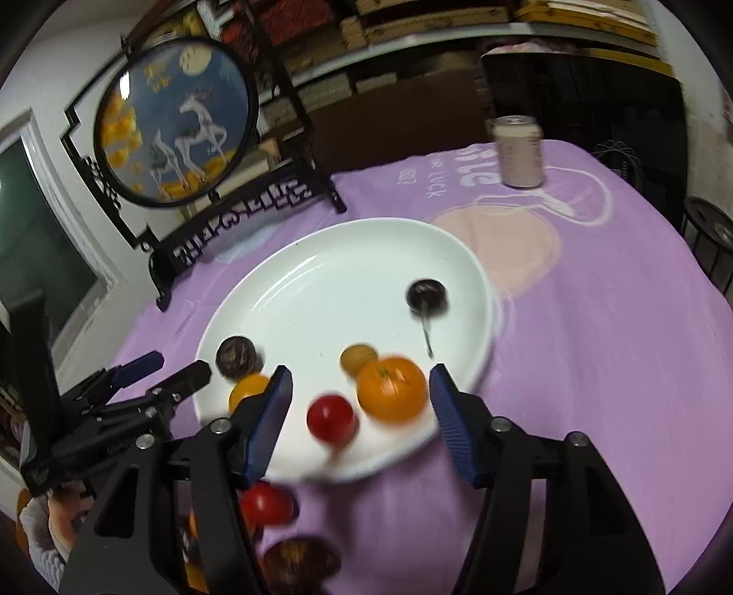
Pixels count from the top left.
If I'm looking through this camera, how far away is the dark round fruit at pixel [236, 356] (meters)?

Around 0.219 m

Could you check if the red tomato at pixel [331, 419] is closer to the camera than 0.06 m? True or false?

False

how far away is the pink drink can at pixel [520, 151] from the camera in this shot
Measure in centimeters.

Around 26.9 cm

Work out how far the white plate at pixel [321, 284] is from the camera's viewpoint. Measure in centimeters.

Around 28.7 cm

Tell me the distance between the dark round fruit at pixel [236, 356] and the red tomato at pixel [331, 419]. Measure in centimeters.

Around 11.5 cm

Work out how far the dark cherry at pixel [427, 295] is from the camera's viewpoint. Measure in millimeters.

Around 198 mm

